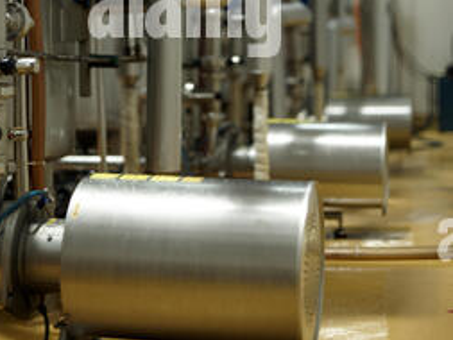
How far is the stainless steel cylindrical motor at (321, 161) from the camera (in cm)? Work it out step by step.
Endpoints: (230, 160), (388, 168)
Physical size ≈ 38.1 cm
Apparent size = sqrt((388 - 230)^2 + (168 - 160)^2) = 158 px
Focal length ≈ 1810 px
Depth = focal length * physical size / apparent size = 1810 * 38.1 / 158 = 436.5 cm
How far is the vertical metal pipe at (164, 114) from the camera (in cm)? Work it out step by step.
Endpoints: (165, 38), (163, 174)
Physical size ≈ 26.4 cm
Apparent size = sqrt((165 - 163)^2 + (174 - 38)^2) = 136 px
Depth = focal length * physical size / apparent size = 1810 * 26.4 / 136 = 351.4 cm
